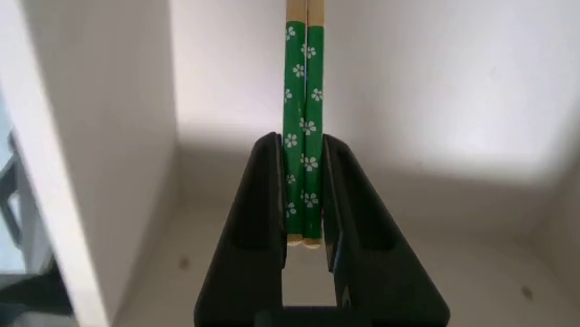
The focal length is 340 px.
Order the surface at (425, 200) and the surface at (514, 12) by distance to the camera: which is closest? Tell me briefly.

The surface at (514, 12), by the look of it.

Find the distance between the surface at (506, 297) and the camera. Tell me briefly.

It's roughly 26.3 centimetres from the lens.

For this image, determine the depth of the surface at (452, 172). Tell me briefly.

The surface at (452, 172) sits about 30.3 centimetres away.

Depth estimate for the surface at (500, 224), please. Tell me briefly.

31.5 centimetres from the camera.

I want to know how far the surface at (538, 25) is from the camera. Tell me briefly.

23.6 centimetres, roughly.

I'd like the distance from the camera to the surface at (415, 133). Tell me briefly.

28.6 centimetres or so.

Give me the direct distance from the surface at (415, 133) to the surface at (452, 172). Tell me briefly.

Straight line: 5.3 centimetres.

